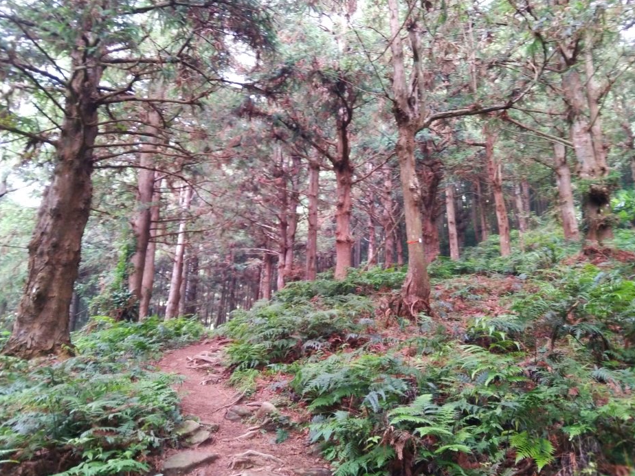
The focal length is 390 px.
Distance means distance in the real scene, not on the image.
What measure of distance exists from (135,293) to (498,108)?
1147cm

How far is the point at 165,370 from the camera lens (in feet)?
24.0

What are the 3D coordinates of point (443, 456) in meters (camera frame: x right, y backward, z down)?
(1.07, -3.34, 1.85)

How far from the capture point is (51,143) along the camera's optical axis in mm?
6965

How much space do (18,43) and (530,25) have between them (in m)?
8.90

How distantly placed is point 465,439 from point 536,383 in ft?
3.61

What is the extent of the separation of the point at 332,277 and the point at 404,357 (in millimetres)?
8045

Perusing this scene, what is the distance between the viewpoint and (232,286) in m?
31.6

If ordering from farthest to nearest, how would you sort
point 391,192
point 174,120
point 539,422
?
point 391,192, point 174,120, point 539,422

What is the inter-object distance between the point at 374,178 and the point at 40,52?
14759 millimetres

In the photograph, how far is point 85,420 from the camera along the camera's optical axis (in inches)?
151

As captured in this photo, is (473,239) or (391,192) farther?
(473,239)

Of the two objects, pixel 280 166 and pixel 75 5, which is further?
pixel 280 166

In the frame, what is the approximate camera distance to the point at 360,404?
4.26 m

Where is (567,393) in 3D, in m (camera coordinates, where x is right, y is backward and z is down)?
(2.22, -3.46, 1.38)

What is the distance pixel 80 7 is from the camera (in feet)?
20.3

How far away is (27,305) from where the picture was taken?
659 centimetres

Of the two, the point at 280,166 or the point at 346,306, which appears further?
the point at 280,166

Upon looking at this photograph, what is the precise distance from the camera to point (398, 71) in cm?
796

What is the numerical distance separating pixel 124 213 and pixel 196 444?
1098 cm

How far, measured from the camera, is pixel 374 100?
1250cm

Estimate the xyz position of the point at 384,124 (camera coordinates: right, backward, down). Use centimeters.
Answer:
(258, -1489, -436)

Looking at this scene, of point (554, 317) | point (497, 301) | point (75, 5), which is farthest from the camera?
point (497, 301)
